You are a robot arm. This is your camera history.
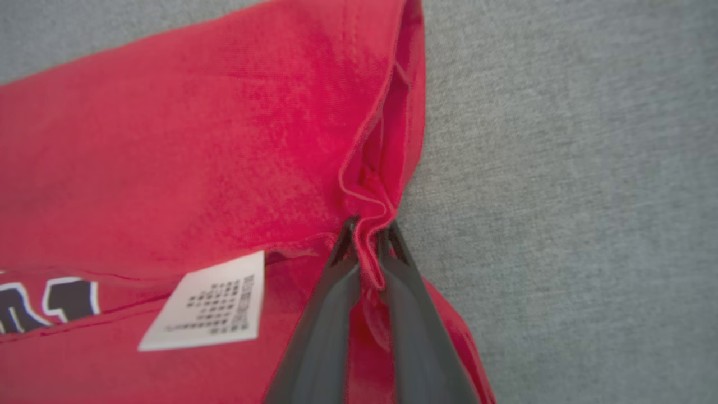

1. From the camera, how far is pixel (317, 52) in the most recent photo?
3.2 inches
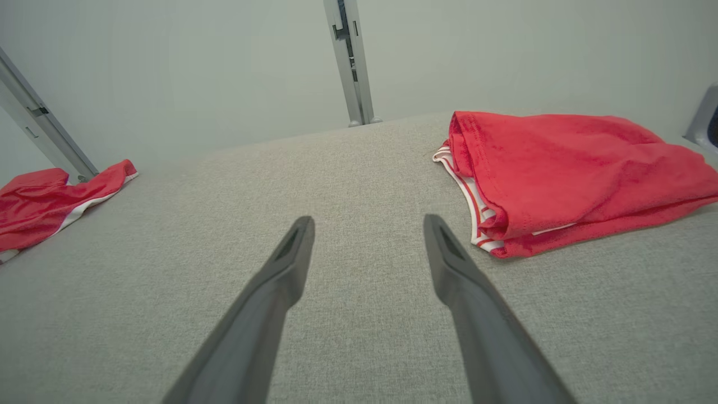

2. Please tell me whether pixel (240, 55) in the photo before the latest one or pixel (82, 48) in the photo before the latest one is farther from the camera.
pixel (82, 48) in the photo before the latest one
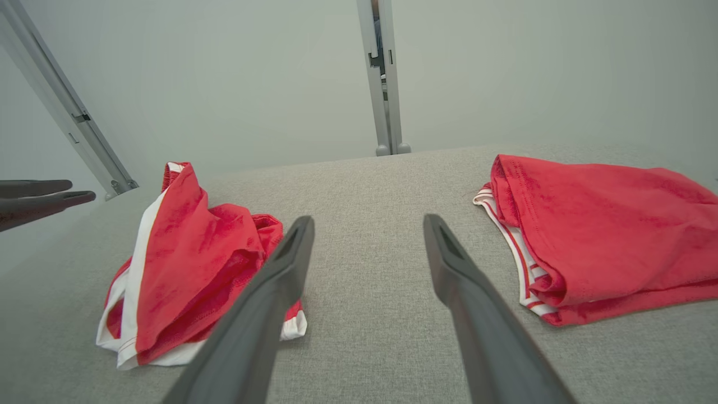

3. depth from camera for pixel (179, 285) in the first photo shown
3.5 inches
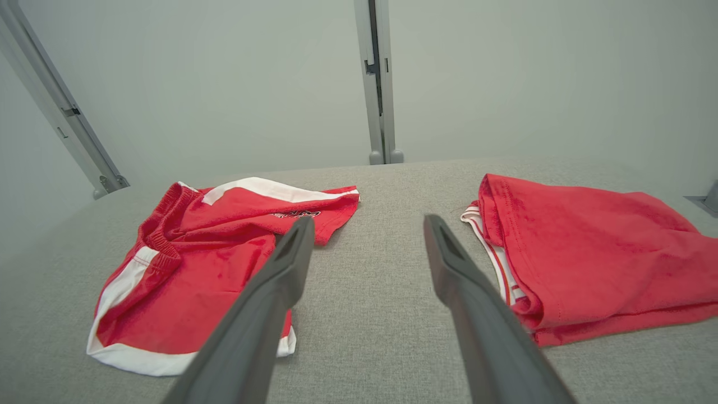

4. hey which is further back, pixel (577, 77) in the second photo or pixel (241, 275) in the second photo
pixel (577, 77) in the second photo
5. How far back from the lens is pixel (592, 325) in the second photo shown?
7.1 inches
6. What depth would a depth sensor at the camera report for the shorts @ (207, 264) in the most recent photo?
12.9 inches
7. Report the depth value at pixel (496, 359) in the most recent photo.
2.4 inches
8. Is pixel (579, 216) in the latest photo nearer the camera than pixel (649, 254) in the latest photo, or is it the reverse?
pixel (649, 254) in the latest photo
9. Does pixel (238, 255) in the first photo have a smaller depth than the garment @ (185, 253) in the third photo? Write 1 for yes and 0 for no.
1
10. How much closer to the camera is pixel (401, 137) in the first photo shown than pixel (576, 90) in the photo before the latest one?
24.5 inches
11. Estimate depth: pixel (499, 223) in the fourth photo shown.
12.0 inches
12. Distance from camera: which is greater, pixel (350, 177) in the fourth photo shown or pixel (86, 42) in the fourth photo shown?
pixel (86, 42) in the fourth photo shown
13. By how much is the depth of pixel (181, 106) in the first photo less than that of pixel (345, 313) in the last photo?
6.8 inches
